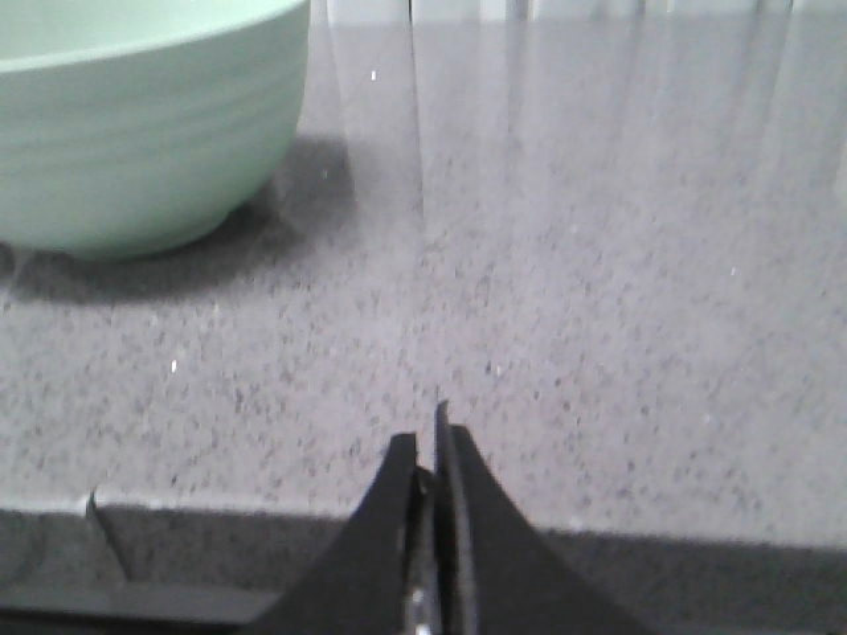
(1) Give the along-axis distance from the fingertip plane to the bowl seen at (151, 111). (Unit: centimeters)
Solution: 13.8 cm in the pointing direction.
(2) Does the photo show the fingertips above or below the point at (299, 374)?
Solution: The fingertips appear below the point at (299, 374) in the photo.
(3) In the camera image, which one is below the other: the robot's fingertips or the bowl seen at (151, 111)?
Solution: The robot's fingertips appear below the bowl seen at (151, 111) in the camera image.
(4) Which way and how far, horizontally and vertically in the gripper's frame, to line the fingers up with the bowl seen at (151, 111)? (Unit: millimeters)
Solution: To center the bowl seen at (151, 111) on the tool axis, the gripper moves 97 mm to the left and 53 mm up.
